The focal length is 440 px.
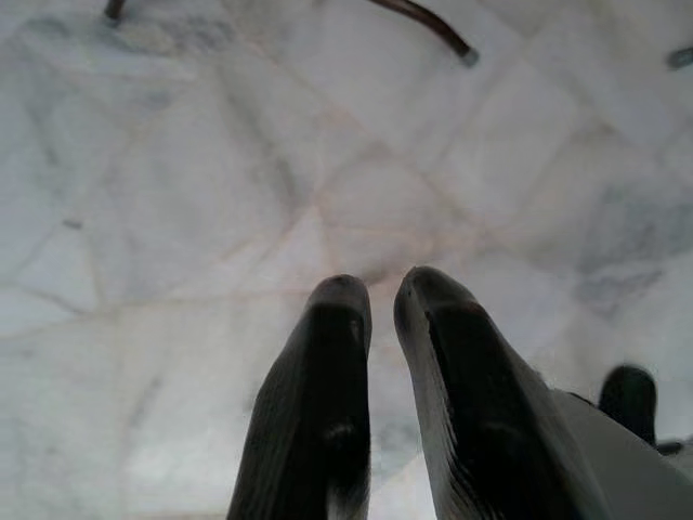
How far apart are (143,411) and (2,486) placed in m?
0.25

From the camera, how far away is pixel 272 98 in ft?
2.54

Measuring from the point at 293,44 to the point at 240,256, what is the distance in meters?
0.41

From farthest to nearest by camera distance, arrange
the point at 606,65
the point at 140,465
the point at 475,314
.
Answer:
the point at 606,65 > the point at 140,465 > the point at 475,314

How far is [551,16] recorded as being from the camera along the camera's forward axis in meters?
0.82

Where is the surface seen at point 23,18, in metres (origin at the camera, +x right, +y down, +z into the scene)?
(-0.643, -0.474, 0.859)

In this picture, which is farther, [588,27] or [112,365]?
[588,27]

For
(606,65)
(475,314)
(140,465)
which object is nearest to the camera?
(475,314)

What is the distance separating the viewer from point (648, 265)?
657 mm

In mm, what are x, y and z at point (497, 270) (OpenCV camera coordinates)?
(224, 16, 669)

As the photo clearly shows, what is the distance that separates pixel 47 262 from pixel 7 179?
208 mm

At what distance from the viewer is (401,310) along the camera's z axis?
93 mm

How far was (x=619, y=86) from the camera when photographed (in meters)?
0.80

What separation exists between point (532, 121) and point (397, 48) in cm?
27.1

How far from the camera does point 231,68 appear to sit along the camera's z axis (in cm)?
80.5

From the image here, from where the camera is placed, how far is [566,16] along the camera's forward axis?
0.82 metres

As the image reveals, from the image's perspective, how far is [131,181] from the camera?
0.79 metres

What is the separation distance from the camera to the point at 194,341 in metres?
0.68

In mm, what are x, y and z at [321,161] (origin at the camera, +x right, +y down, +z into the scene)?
(-48, -161, 721)

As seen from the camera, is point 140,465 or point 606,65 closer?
point 140,465

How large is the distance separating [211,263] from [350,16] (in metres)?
0.53

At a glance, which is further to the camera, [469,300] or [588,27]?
[588,27]

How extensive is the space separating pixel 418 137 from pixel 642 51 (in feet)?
1.61
